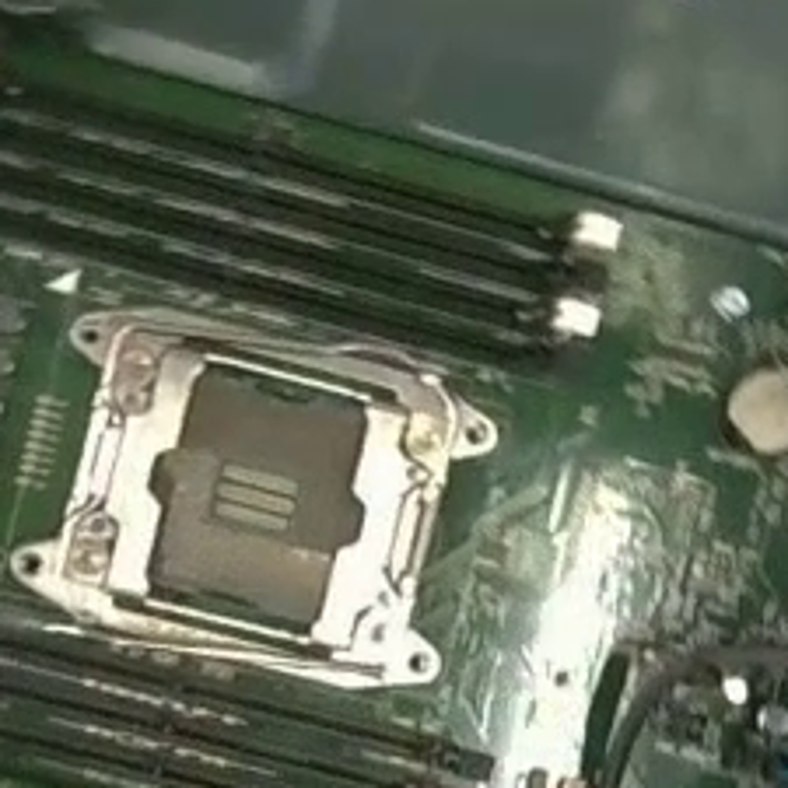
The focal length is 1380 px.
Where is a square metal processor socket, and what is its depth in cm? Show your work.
Location: (260, 478)
Edges: (83, 457), (428, 536)
Size in pixels = √((428 − 83)² + (536 − 457)²) = 354 px
Actual size ≈ 8.3 cm
Depth = focal length × actual size / size in pixels = 1380 × 8.3 / 354 = 32.4 cm
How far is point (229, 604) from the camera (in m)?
0.325
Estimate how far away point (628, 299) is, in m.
0.333
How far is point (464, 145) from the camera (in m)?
0.326
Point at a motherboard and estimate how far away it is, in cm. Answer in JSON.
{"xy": [138, 495], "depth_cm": 32.0}
